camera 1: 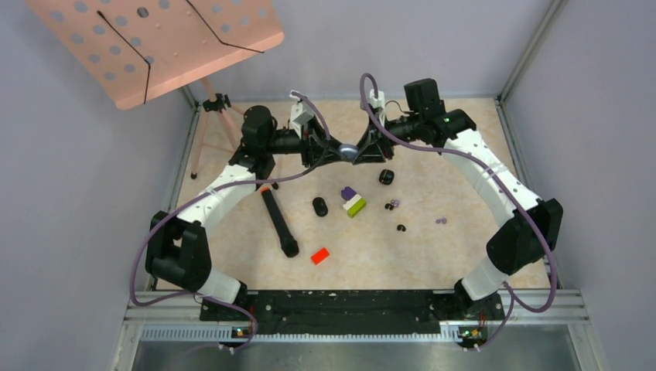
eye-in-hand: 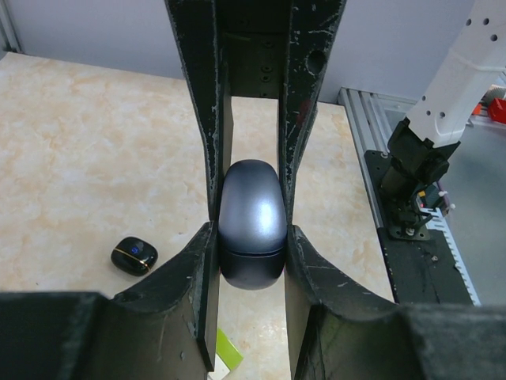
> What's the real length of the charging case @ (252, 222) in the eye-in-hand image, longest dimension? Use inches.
2.1in
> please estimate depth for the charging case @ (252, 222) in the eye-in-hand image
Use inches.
4.9in
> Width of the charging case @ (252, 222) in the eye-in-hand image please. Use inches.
1.1in
